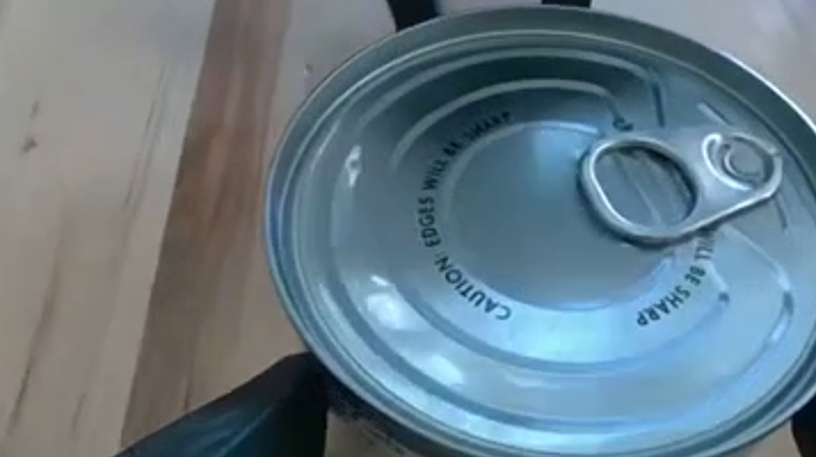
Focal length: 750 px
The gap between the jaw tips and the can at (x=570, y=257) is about 1 in.
